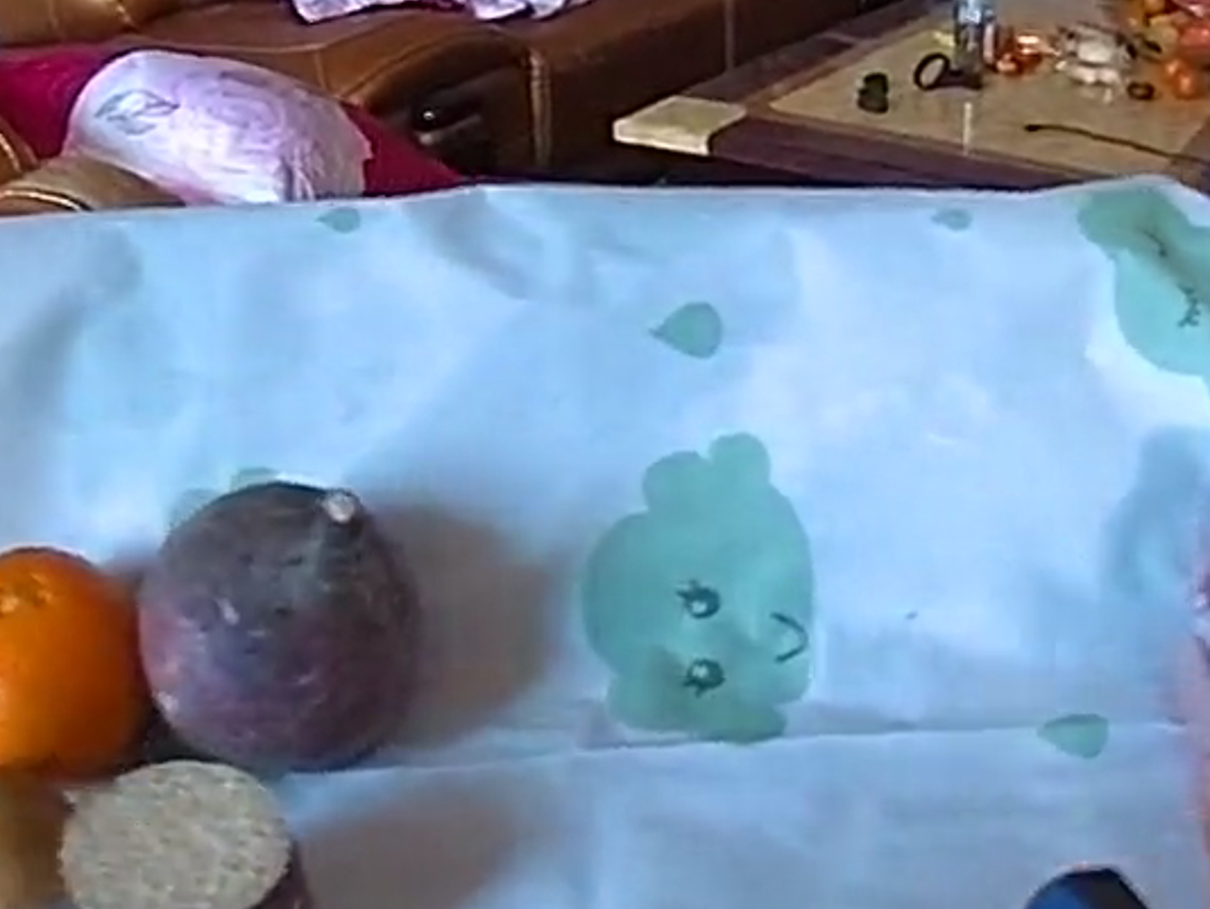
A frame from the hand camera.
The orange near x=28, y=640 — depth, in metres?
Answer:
About 0.235 m.
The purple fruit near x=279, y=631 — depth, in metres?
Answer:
About 0.224 m.
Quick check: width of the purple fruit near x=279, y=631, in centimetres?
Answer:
About 4.8 cm.
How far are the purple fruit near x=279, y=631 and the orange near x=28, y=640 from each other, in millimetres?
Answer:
About 48 mm.
